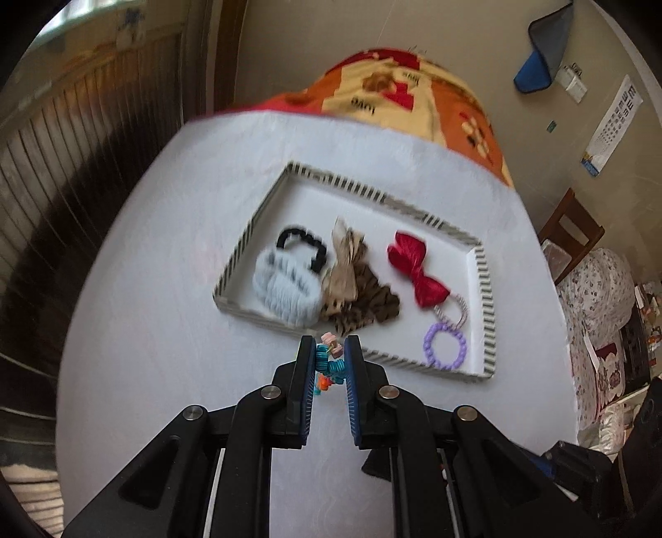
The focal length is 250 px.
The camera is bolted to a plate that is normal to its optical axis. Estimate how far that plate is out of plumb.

56°.

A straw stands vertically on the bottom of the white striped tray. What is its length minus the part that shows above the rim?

3 centimeters.

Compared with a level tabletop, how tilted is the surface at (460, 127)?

15°.

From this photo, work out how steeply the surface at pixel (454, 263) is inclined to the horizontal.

1°.

